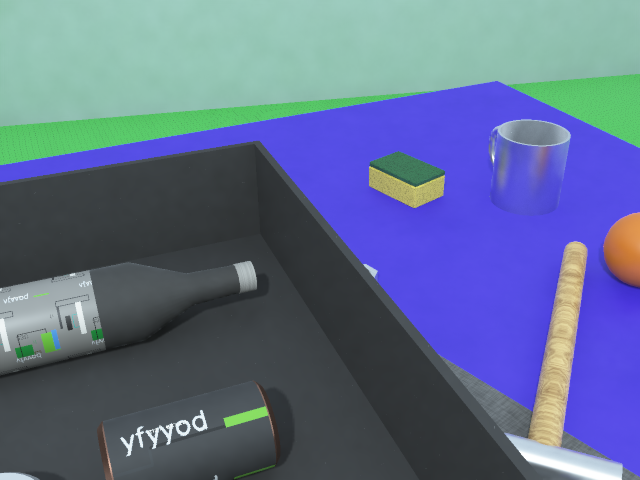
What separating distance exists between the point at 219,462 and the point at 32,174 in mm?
672

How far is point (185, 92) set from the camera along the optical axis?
3.447 m

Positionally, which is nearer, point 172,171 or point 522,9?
point 172,171

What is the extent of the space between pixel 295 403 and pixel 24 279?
1.170 ft

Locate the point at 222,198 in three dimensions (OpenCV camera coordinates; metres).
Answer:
(-0.112, -0.048, 0.813)

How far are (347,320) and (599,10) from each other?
359.0cm

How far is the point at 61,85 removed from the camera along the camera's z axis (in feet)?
10.872

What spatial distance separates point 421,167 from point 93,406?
0.520m

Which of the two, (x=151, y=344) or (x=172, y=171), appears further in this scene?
(x=172, y=171)

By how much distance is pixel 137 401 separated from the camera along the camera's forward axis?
61.0 cm

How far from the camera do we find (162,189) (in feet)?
2.558

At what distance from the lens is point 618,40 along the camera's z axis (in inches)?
148.35

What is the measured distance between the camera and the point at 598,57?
3.795 m

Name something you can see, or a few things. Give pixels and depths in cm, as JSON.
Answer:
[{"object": "mug", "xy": [528, 166], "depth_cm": 85.9}, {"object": "hammer", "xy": [557, 384], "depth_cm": 58.8}]

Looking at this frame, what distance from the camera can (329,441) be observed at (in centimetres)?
56.7

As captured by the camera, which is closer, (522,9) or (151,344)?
(151,344)

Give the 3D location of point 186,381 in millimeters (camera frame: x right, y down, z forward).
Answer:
(-119, 126, 631)

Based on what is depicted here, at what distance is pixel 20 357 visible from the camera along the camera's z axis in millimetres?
612
